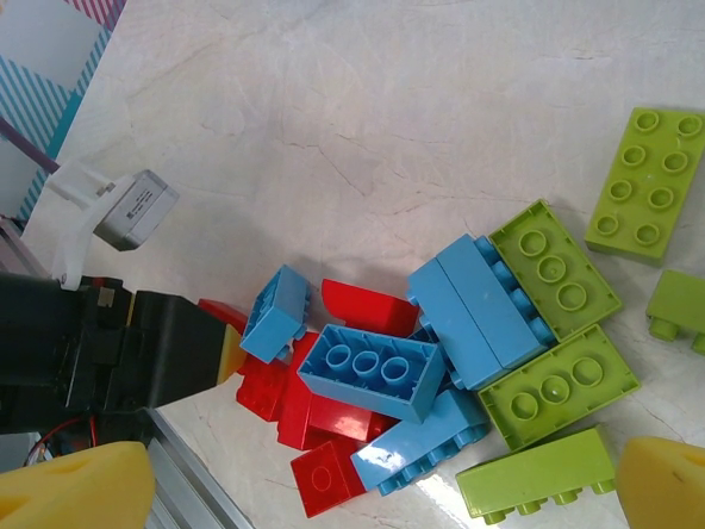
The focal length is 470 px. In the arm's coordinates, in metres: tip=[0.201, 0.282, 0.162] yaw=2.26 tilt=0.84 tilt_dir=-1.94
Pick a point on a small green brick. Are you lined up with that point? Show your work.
Small green brick: at (584, 374)
Spot straight below the gripper: (532, 430)
Offset right in the image ≈ 0.025 m
Offset up in the image ≈ 0.025 m
Image right, in the arm's axes = (cos(yaw), sin(yaw)) = (cos(2.26), sin(2.26)) = (-0.636, 0.772)
Image up, in the arm's axes = (-sin(yaw), cos(yaw)) = (-0.772, -0.636)
Move = offset right * image right + offset up * image up = 0.025 * (-0.636, 0.772) + 0.025 * (-0.772, -0.636) = (-0.035, 0.003) m
Goal = tip + move = (0.201, 0.282) + (-0.035, 0.003) = (0.166, 0.285) m
Length of the move = sqrt((-0.035)^2 + 0.003^2) = 0.035 m
Lined up (within 0.02 m)? 0.035 >= 0.02, so no
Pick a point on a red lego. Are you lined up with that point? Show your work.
Red lego: at (326, 477)
Spot straight below the gripper: (532, 430)
Offset right in the image ≈ -0.106 m
Offset up in the image ≈ -0.024 m
Image right, in the arm's axes = (cos(yaw), sin(yaw)) = (cos(2.26), sin(2.26)) = (-0.636, 0.772)
Image up, in the arm's axes = (-sin(yaw), cos(yaw)) = (-0.772, -0.636)
Move = offset right * image right + offset up * image up = -0.106 * (-0.636, 0.772) + (-0.024) * (-0.772, -0.636) = (0.086, -0.067) m
Goal = tip + move = (0.201, 0.282) + (0.086, -0.067) = (0.287, 0.215) m
Length of the move = sqrt(0.086^2 + (-0.067)^2) = 0.109 m
Lined up (within 0.02 m)? 0.109 >= 0.02, so no
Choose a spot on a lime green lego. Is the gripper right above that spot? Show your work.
Lime green lego: at (634, 221)
Spot straight below the gripper: (532, 430)
Offset right in the image ≈ 0.053 m
Offset up in the image ≈ 0.088 m
Image right, in the arm's axes = (cos(yaw), sin(yaw)) = (cos(2.26), sin(2.26)) = (-0.636, 0.772)
Image up, in the arm's axes = (-sin(yaw), cos(yaw)) = (-0.772, -0.636)
Move = offset right * image right + offset up * image up = 0.053 * (-0.636, 0.772) + 0.088 * (-0.772, -0.636) = (-0.102, -0.015) m
Goal = tip + move = (0.201, 0.282) + (-0.102, -0.015) = (0.099, 0.267) m
Length of the move = sqrt((-0.102)^2 + (-0.015)^2) = 0.103 m
Lined up (within 0.02 m)? 0.103 >= 0.02, so no
